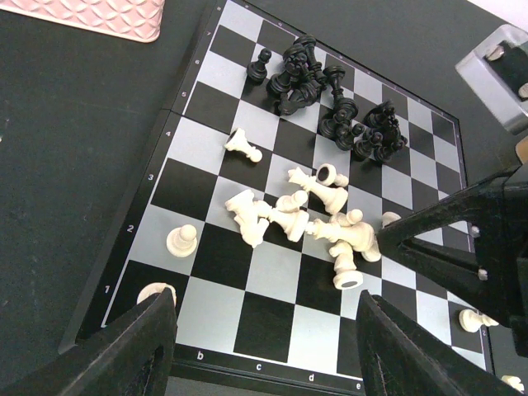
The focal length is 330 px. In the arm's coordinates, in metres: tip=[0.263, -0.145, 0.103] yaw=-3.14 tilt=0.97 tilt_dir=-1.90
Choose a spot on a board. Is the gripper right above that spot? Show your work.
Board: at (266, 325)
Spot straight below the gripper: (198, 329)
Error right in the image ≈ 0.037 m
Error up in the image ≈ 0.004 m
Image right, in the arm's axes = (cos(yaw), sin(yaw)) = (cos(-3.14), sin(-3.14)) = (-1.000, -0.002)
Image up, in the arm's axes = (-sin(yaw), cos(yaw)) = (0.002, -1.000)
Move = error right × image right + error up × image up = 0.037 × (-1.000, -0.002) + 0.004 × (0.002, -1.000) = (-0.037, -0.004) m
Target = tip + move = (0.263, -0.145) + (-0.037, -0.004) = (0.226, -0.149) m
Distance to move = √((-0.037)² + (-0.004)²) = 0.037 m
Lined up (within 0.02 m)? 0.037 ≥ 0.02, so no
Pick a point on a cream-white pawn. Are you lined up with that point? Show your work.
Cream-white pawn: at (237, 142)
Spot straight below the gripper: (198, 329)
Error right in the image ≈ 0.009 m
Error up in the image ≈ 0.108 m
Image right, in the arm's axes = (cos(yaw), sin(yaw)) = (cos(-3.14), sin(-3.14)) = (-1.000, -0.002)
Image up, in the arm's axes = (-sin(yaw), cos(yaw)) = (0.002, -1.000)
Move = error right × image right + error up × image up = 0.009 × (-1.000, -0.002) + 0.108 × (0.002, -1.000) = (-0.009, -0.108) m
Target = tip + move = (0.263, -0.145) + (-0.009, -0.108) = (0.254, -0.253) m
Distance to move = √((-0.009)² + (-0.108)²) = 0.108 m
Lined up (within 0.02 m)? 0.108 ≥ 0.02, so no
